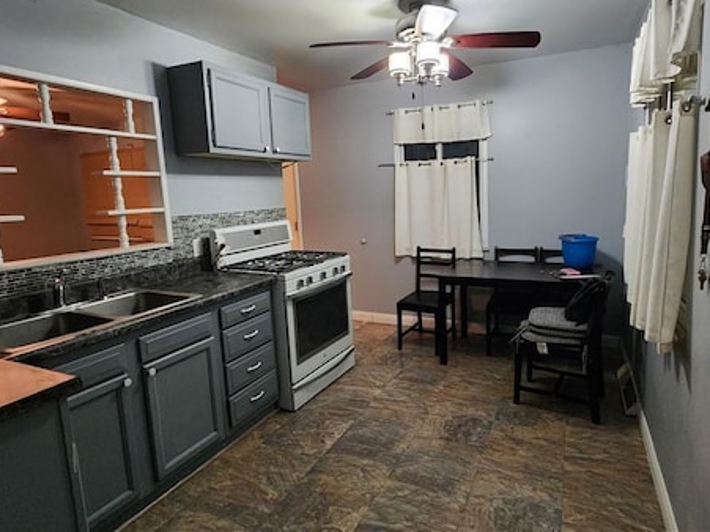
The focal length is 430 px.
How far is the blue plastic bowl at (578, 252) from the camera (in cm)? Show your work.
Opposite edges: (559, 238), (599, 238)
Real size ≈ 31.2 cm
Apparent size = 599 − 559 = 40 px
Distance from the camera = focal length × real size ÷ apparent size = 430 × 31.2 ÷ 40 = 335.4 cm
